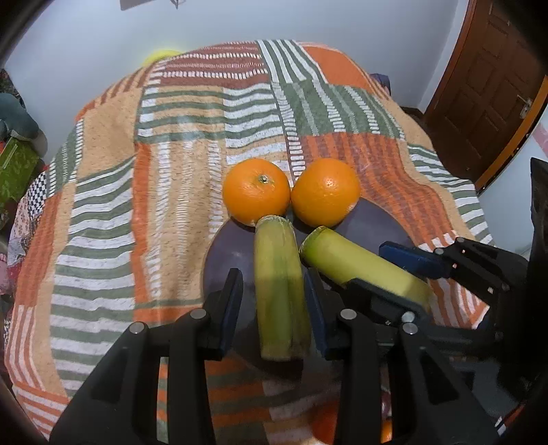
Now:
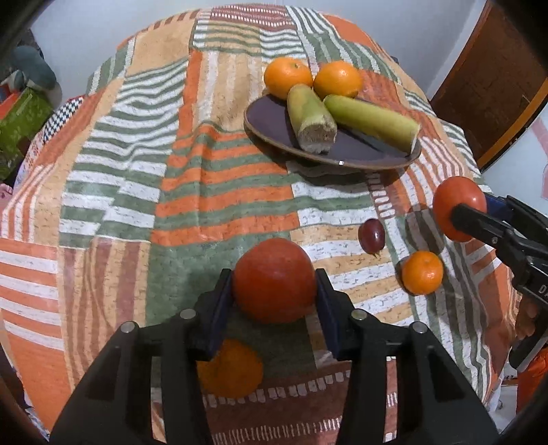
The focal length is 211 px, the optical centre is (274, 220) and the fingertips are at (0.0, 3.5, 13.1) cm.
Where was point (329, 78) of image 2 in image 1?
[312, 194]
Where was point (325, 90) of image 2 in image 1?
[305, 216]
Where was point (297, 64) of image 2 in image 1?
[265, 176]
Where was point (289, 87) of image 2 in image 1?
[256, 219]
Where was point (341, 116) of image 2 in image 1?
[328, 273]
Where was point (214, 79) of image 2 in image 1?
[166, 194]
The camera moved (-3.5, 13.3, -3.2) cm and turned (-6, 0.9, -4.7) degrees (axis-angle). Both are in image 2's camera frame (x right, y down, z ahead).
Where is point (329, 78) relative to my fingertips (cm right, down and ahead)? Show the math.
Same point in image 1: (312, 194)
Lens distortion: too large to triangulate
Estimated depth ≈ 20.2 cm
Right of the camera ≈ 6.5 cm
Down from the camera ≈ -16.9 cm
From the fingertips = (right, down, depth) - fingertips = (6.5, -16.9, 20.2) - (0.0, 3.5, 13.1) = (6.5, -20.4, 7.1) cm
Is that point where the fingertips would close? no
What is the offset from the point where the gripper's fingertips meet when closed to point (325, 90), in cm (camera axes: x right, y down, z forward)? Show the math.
Same point in image 1: (305, 216)
Lens distortion: too large to triangulate
Estimated depth ≈ 21.2 cm
Right of the camera ≈ 6.0 cm
Down from the camera ≈ -15.6 cm
From the fingertips = (right, down, depth) - fingertips = (6.0, -15.6, 21.2) - (0.0, 3.5, 13.1) = (6.0, -19.1, 8.1) cm
Is that point where the fingertips would close? no
